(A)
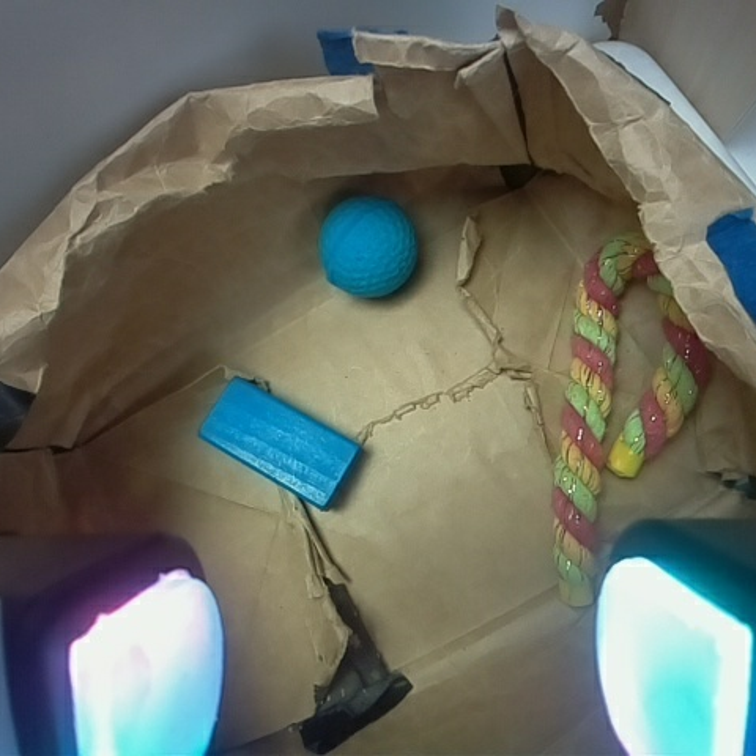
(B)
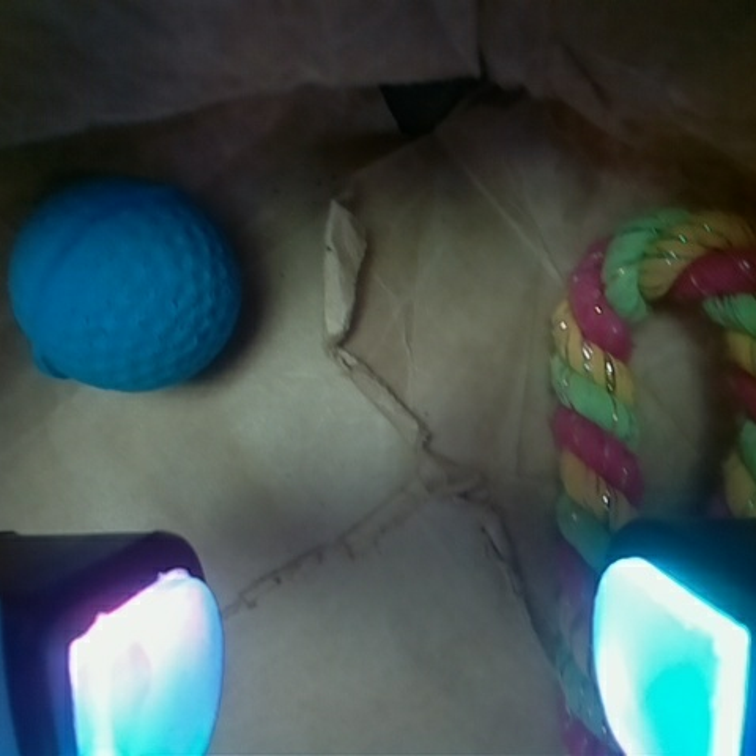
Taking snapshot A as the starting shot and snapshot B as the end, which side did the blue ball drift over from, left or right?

right

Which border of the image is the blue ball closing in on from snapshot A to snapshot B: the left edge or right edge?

left edge

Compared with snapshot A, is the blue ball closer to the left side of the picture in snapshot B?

yes

